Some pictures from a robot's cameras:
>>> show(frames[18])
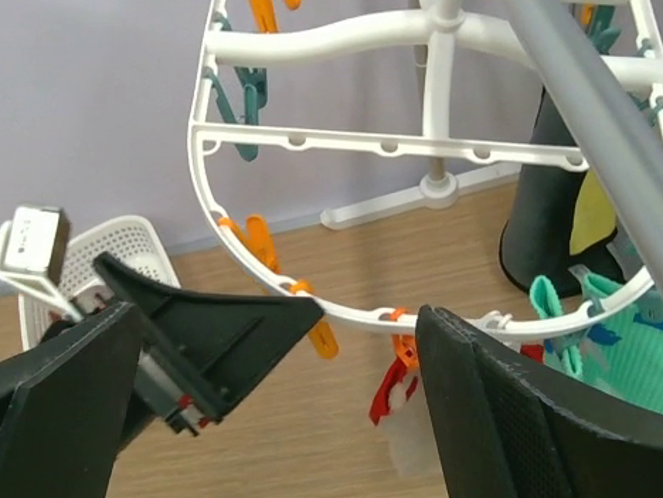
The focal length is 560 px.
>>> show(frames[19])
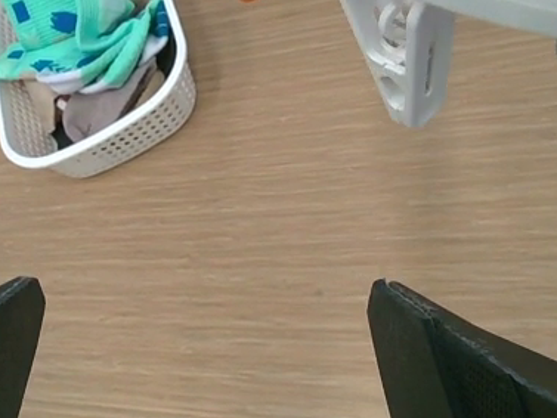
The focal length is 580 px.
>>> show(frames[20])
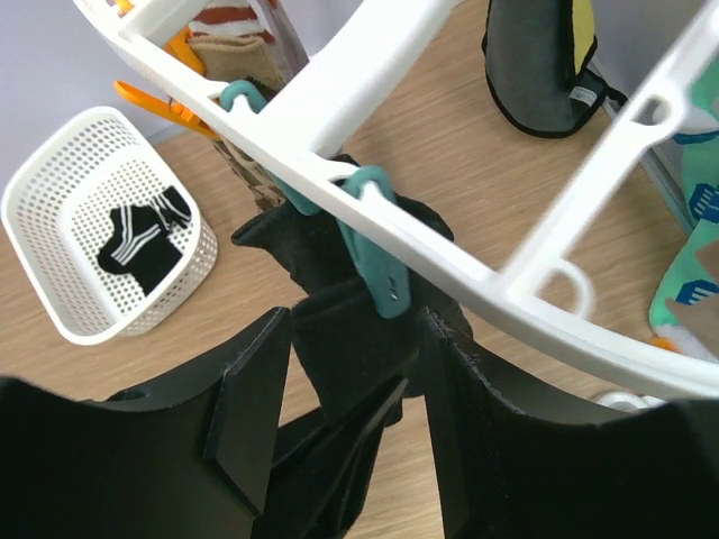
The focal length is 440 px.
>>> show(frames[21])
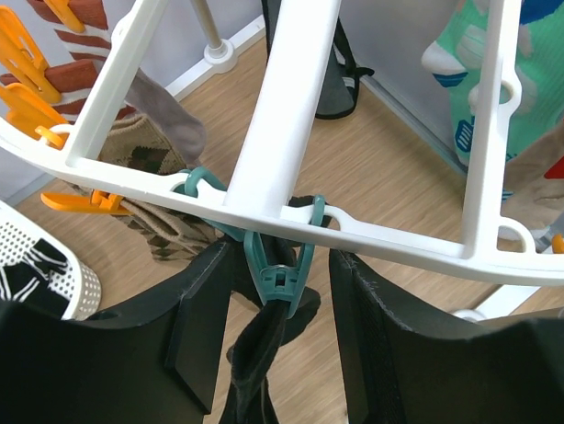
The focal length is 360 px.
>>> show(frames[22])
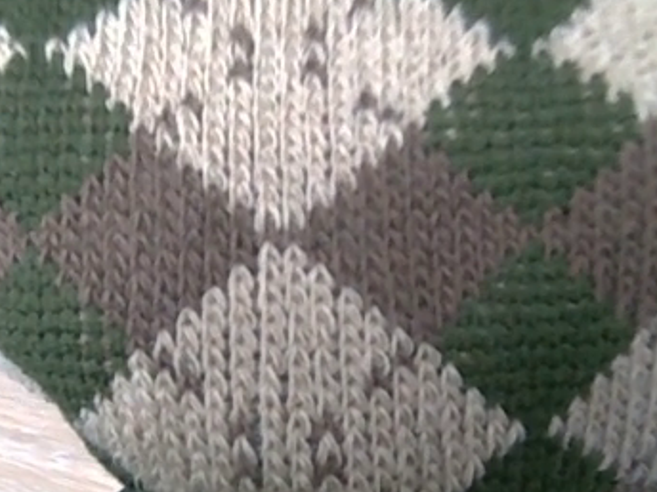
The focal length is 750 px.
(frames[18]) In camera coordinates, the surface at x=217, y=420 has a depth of 0.264 meters.
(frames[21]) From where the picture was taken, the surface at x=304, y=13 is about 0.166 meters away.
